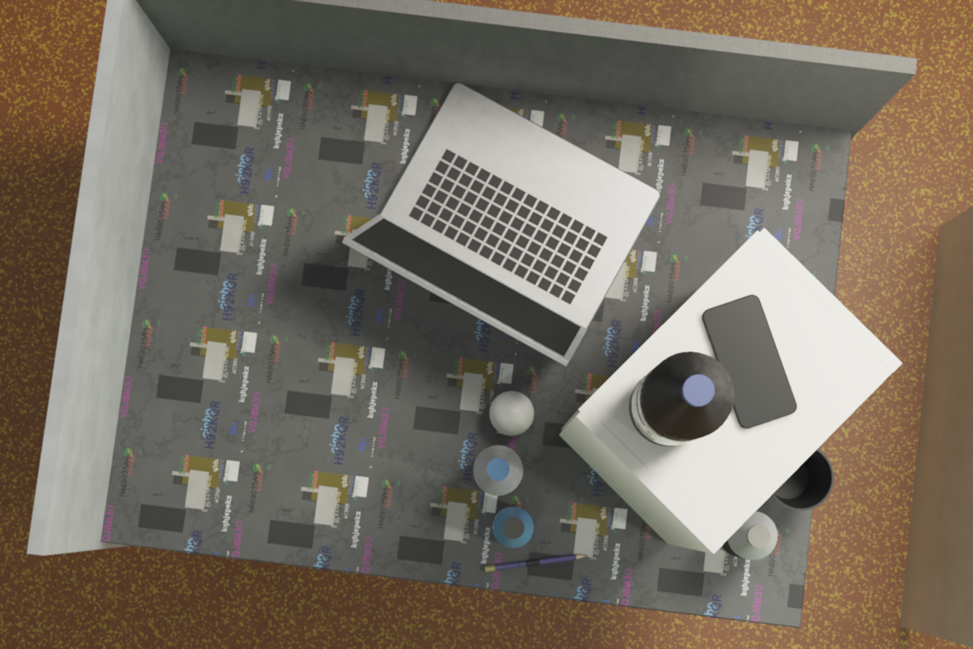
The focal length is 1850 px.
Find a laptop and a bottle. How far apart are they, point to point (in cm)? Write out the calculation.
Laptop: at (509, 223), depth ≈ 263.5 cm
Bottle: at (752, 538), depth ≈ 241.2 cm
Difference in the image plane ≈ 52.7 cm
Depth difference = 263.5 − 241.2 = 22.3 cm
Total distance = √(difference in the image plane² + depth difference²) = √(52.7² + 22.3²) = 57.2 cm
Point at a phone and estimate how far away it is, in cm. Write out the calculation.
Pixel: (749, 361)
Edges: (728, 302), (770, 421)
Size in pixels = √((770 − 728)² + (421 − 302)²) = 126 px
Actual size ≈ 14.1 cm
Depth = focal length × actual size ÷ size in pixels = 1850 × 14.1 ÷ 126 = 207.0 cm
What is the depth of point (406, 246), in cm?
254.7
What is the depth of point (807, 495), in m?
2.572
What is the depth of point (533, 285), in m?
2.627
